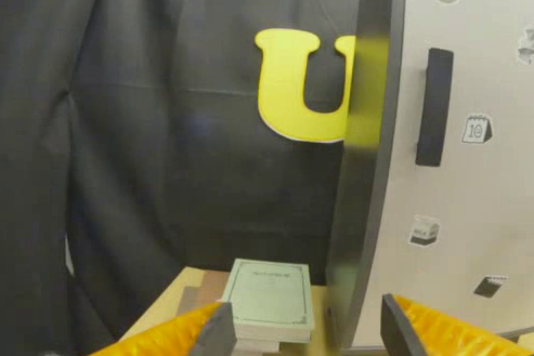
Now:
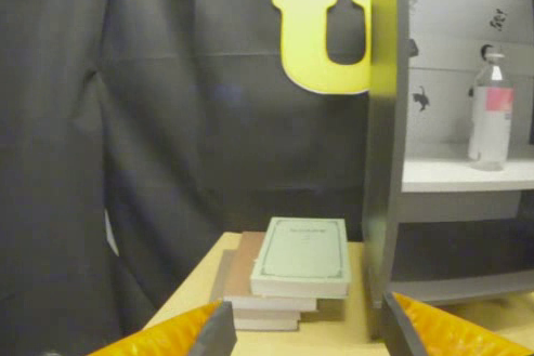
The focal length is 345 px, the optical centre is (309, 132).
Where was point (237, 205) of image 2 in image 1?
[200, 242]
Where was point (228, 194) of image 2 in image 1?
[191, 230]
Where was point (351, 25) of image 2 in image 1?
[331, 73]
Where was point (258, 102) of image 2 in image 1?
[229, 142]
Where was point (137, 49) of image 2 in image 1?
[113, 73]
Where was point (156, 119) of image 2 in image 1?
[125, 148]
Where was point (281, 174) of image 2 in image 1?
[246, 215]
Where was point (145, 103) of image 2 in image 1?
[116, 130]
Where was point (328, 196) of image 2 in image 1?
[293, 241]
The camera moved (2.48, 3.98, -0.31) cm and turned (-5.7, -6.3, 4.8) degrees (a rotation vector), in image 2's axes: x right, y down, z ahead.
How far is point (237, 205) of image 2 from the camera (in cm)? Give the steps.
In image 1: (200, 242)
Lens distortion: too large to triangulate
Depth by eye ≈ 91.6 cm
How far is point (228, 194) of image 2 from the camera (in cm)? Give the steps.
In image 1: (191, 230)
Lens distortion: too large to triangulate
Depth by eye ≈ 91.1 cm
